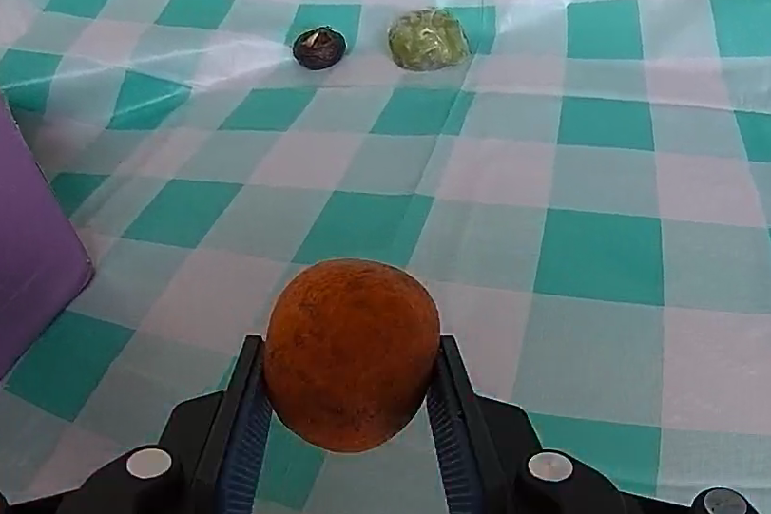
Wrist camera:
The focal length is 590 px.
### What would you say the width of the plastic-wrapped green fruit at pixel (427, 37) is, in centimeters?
5.6cm.

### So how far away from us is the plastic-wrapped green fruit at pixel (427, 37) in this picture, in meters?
0.403m.

